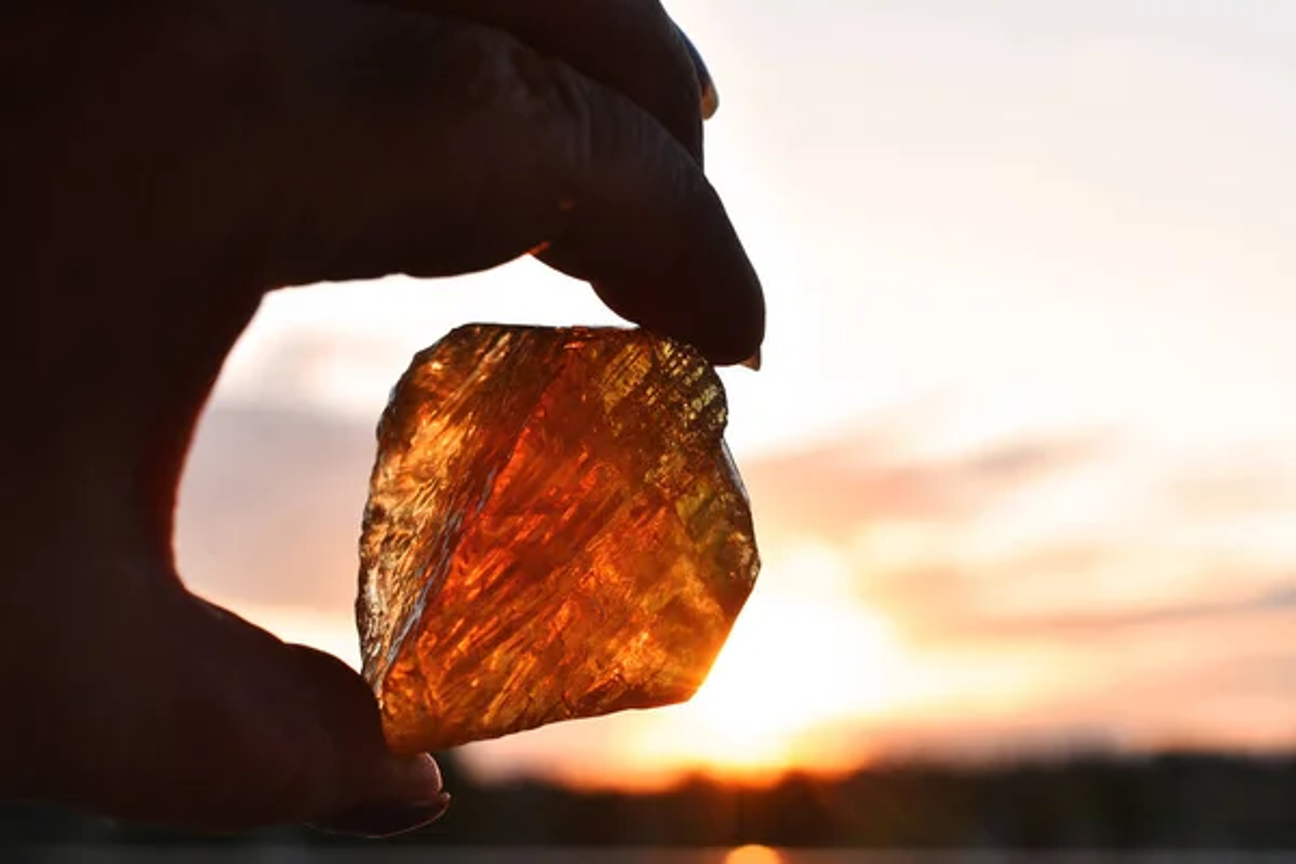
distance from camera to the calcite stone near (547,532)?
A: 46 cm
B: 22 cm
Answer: B
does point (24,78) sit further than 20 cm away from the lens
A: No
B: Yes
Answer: A
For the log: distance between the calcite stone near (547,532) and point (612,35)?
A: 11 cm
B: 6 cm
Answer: B
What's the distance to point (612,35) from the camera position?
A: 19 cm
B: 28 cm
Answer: A
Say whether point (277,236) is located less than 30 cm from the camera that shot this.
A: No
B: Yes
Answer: B
